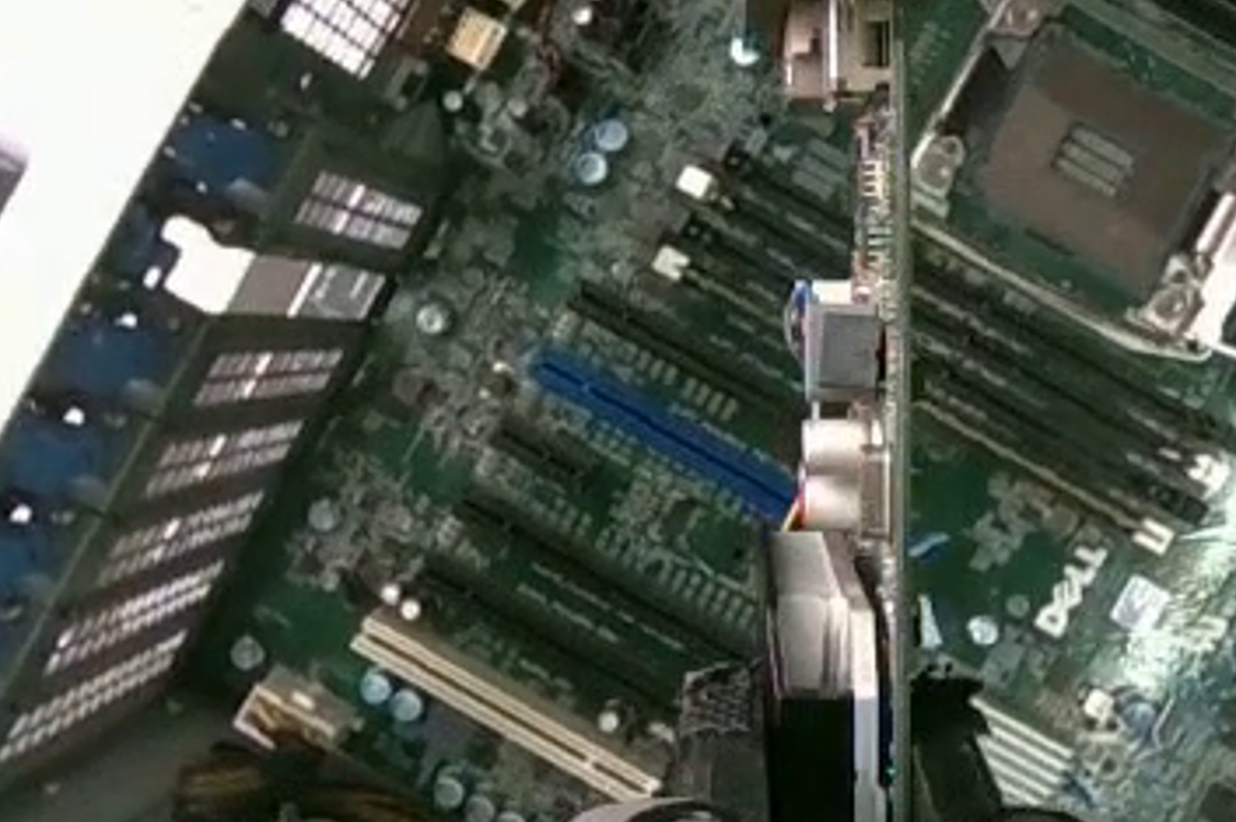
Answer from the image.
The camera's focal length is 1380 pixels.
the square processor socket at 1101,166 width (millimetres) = 58
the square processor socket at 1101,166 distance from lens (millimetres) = 362
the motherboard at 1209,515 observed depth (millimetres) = 361
